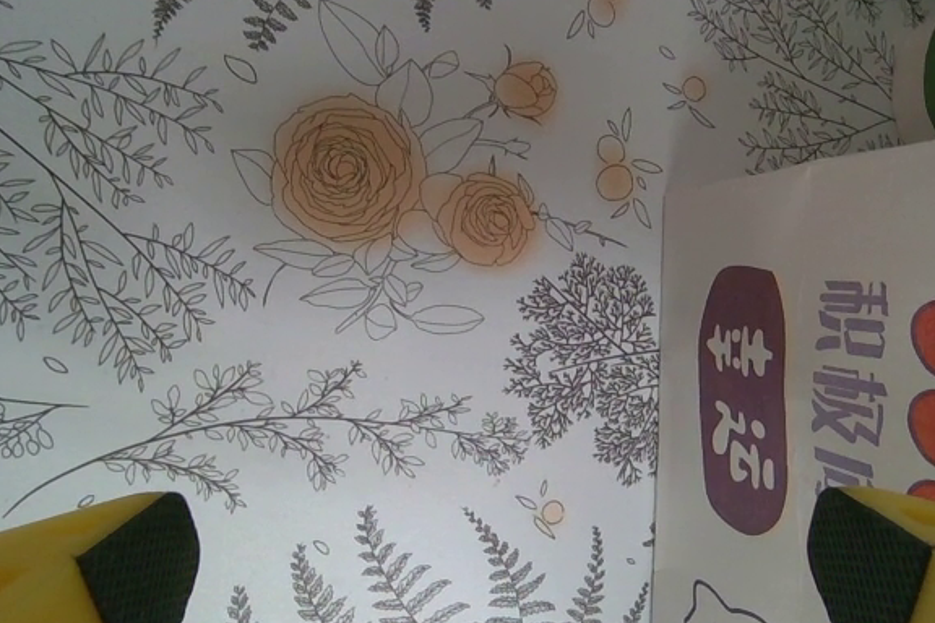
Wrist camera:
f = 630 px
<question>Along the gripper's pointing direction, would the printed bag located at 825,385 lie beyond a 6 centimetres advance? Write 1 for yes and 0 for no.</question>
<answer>0</answer>
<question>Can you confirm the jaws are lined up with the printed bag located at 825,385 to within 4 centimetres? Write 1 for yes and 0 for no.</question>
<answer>0</answer>
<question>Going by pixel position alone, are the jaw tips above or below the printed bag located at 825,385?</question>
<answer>below</answer>
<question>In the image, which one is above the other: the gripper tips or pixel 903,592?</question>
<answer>the gripper tips</answer>
